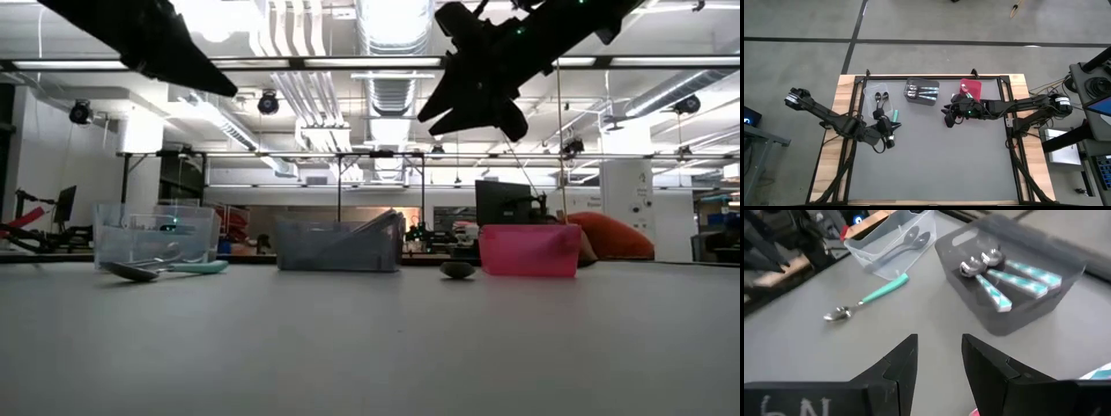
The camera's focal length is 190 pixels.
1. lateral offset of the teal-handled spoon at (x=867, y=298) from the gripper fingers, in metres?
left 0.14 m
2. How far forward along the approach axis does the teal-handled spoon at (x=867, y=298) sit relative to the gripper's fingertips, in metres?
0.28 m
